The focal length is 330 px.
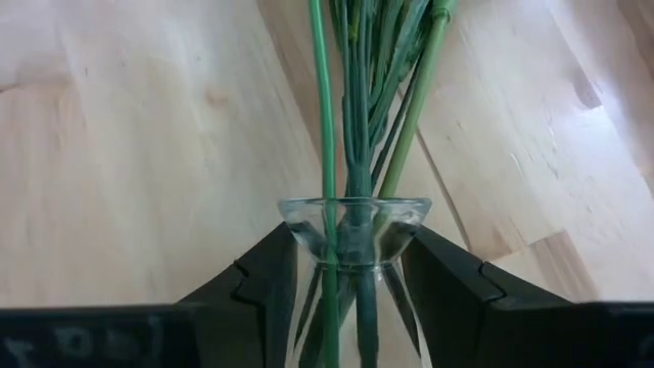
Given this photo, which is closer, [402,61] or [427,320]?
[427,320]

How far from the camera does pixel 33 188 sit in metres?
0.134

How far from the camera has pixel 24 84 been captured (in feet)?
0.464

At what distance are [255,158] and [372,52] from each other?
0.063 metres

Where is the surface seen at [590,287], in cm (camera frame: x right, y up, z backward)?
(11.2, -4.5, -13.8)

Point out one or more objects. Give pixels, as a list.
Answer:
- clear vase (352, 245)

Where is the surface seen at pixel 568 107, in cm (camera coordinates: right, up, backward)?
(11.3, 3.4, -15.1)

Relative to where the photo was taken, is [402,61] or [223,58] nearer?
[402,61]

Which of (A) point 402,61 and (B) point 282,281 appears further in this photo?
(A) point 402,61

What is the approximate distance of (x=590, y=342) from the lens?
38 mm

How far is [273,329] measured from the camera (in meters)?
0.070

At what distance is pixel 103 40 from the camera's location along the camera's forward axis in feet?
0.482

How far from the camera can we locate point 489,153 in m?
0.146

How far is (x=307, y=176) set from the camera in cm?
14.1

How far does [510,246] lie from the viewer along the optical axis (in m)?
0.139

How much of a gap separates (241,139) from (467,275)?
0.106 meters

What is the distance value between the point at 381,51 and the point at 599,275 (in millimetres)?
131
